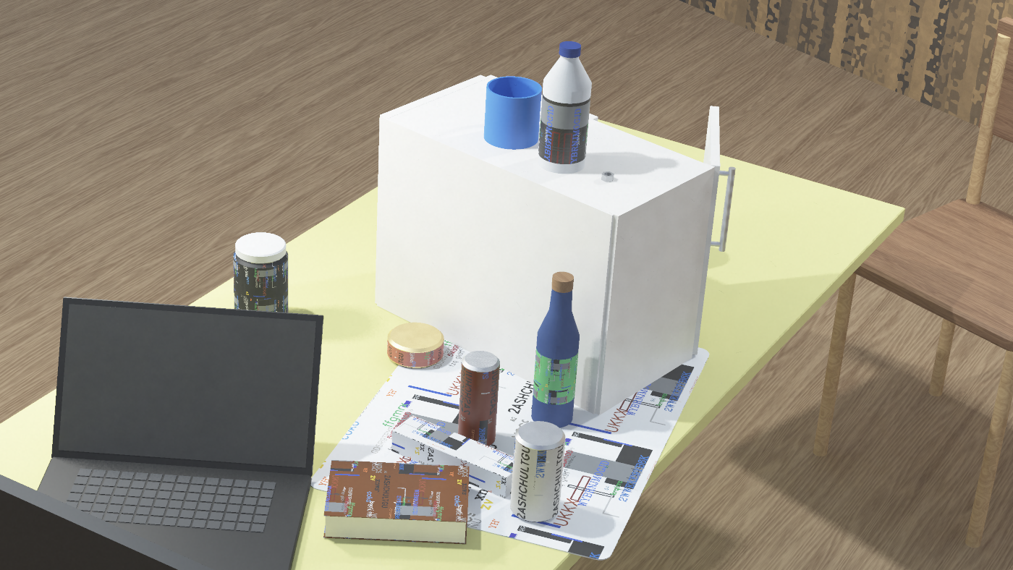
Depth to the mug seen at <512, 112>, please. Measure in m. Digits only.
2.74
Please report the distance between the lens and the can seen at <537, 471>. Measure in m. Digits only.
2.48
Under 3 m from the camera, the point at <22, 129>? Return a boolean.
False
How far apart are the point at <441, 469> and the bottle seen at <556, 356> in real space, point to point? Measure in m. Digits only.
0.24
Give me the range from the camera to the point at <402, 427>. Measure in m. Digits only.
2.64
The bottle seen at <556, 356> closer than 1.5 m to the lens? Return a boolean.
False
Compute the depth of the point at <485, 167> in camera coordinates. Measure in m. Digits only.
2.73
